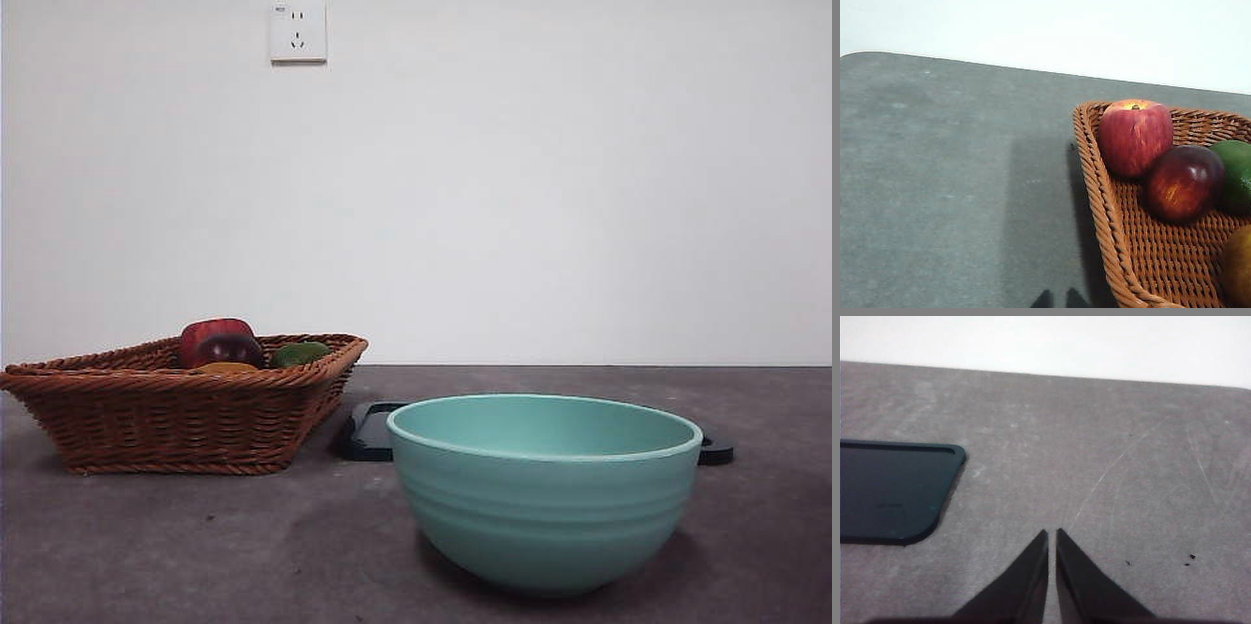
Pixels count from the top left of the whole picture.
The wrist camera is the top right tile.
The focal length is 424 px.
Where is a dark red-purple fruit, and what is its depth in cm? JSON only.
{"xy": [1184, 182], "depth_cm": 32.4}
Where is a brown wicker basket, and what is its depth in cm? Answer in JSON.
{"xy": [1128, 284], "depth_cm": 21.2}
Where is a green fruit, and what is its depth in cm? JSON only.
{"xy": [1243, 172], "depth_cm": 35.0}
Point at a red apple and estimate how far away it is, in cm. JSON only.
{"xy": [1136, 135], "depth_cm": 36.4}
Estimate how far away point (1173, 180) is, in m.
0.33
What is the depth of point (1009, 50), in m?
0.68
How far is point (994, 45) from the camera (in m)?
0.68
